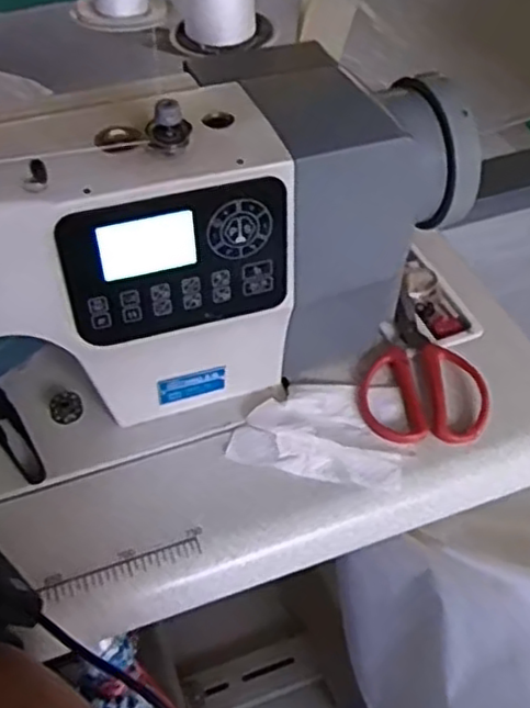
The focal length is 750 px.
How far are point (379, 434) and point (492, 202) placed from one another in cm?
96.2

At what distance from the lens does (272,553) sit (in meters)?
0.556

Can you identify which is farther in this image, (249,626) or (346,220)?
(249,626)

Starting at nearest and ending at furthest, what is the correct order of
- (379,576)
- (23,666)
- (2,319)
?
1. (23,666)
2. (2,319)
3. (379,576)

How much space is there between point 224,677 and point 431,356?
76.9 cm

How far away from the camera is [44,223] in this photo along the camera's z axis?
17.52 inches

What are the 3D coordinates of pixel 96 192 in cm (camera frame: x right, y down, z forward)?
(-10.3, -9.8, 45.1)

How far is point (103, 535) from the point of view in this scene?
581mm

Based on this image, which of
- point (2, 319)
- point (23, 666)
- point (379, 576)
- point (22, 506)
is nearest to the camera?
point (23, 666)

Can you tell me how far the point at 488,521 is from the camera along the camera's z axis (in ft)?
2.679

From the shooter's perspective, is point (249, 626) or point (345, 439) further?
point (249, 626)

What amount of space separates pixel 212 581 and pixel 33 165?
1.032 feet

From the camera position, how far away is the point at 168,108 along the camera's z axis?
0.447 metres

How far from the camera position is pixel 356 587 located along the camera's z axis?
0.832 m

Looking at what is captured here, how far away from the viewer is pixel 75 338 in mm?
505

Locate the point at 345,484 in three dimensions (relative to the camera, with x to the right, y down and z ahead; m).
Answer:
(0.061, 0.099, 0.576)

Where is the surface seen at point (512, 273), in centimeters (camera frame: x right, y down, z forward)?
(61.6, -20.0, 187.2)

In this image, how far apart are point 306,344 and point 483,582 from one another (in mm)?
297

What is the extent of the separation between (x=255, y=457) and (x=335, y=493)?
0.222 ft

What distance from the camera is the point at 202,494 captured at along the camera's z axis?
58.9 cm

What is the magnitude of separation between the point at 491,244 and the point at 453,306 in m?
1.297

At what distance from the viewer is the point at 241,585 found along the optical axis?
554 mm

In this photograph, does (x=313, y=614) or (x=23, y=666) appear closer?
(x=23, y=666)
